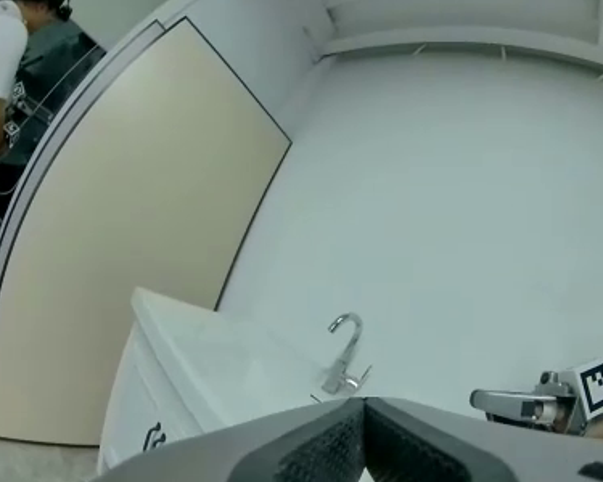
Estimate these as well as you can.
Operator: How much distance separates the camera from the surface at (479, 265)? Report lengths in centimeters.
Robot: Approximately 63.0cm.
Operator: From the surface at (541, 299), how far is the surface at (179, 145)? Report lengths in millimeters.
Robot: About 1475mm.
